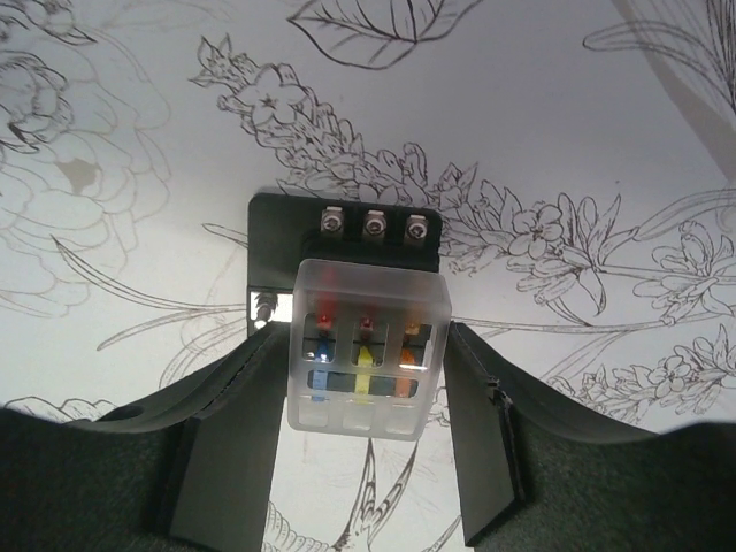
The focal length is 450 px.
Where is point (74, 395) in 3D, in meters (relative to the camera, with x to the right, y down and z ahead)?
(-0.127, 0.050, 0.191)

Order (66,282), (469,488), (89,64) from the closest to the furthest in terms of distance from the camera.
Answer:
(469,488) < (89,64) < (66,282)

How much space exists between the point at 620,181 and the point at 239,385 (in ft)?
0.504

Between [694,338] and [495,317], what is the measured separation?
92 mm

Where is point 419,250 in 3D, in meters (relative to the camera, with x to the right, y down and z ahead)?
(0.017, -0.011, 0.167)

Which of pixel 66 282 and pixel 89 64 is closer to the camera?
pixel 89 64

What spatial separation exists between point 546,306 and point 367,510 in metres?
0.135

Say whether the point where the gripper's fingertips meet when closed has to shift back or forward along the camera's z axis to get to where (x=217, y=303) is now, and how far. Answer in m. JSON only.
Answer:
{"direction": "forward", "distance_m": 0.029}

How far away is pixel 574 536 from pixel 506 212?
0.126 meters

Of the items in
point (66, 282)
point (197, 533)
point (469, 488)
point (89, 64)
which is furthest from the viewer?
point (66, 282)

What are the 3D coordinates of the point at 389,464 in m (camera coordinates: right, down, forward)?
(0.008, 0.089, 0.215)

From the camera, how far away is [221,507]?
80 mm

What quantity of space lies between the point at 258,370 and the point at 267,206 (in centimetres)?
7.5

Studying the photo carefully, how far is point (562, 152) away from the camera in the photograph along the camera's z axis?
0.163 metres

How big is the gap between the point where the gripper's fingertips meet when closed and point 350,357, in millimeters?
8

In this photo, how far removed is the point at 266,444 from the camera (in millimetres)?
115

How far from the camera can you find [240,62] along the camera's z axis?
14.6 centimetres

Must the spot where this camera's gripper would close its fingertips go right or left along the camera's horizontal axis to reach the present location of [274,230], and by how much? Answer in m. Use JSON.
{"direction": "left", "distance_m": 0.030}

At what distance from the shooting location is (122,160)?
6.12 inches

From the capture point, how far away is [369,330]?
14.7cm

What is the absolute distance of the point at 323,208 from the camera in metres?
0.162

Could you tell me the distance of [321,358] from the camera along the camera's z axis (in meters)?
0.150

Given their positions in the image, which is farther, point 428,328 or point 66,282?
point 66,282

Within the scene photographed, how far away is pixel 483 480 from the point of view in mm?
97

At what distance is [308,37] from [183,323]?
0.116 metres

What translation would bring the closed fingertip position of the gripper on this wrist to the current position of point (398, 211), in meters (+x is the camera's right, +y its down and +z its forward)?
(0.015, -0.043, 0.016)

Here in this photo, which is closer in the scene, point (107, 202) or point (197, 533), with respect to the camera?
point (197, 533)
